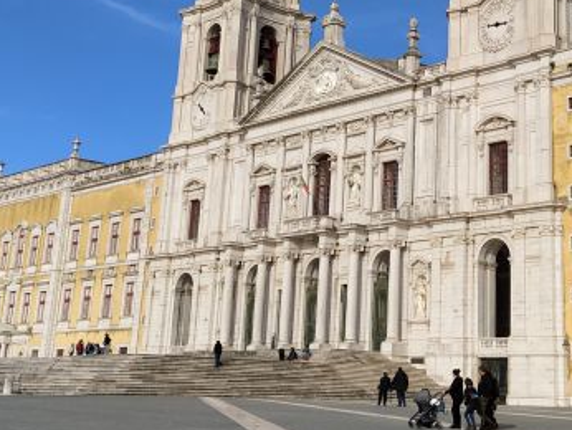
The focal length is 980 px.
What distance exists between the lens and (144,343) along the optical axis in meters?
58.4

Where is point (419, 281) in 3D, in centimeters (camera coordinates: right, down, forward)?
(575, 287, 4254)

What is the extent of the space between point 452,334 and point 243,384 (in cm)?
855

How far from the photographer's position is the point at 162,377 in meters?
39.7

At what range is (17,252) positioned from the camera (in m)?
71.2

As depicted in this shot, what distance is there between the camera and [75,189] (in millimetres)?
66903

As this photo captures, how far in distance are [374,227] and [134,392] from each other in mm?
12789

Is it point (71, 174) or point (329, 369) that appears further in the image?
point (71, 174)

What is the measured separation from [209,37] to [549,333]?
30787mm

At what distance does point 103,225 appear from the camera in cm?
6391

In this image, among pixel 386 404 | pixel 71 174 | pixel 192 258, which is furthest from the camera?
pixel 71 174

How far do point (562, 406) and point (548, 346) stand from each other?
2202 mm

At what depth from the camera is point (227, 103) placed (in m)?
56.1

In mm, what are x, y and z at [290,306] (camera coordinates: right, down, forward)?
(282, 4351, 48472)

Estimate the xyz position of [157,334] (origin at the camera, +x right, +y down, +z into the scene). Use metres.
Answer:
(-6.98, 6.55, 57.32)

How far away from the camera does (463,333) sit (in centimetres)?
3996

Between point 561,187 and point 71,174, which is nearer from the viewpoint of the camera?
point 561,187

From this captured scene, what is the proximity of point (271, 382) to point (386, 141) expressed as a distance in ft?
41.6

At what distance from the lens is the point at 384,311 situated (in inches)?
1754

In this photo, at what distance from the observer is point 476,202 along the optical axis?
133ft

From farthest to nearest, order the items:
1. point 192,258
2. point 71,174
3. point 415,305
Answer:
point 71,174, point 192,258, point 415,305

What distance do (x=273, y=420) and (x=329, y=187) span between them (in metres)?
25.1

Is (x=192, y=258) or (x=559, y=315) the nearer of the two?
(x=559, y=315)
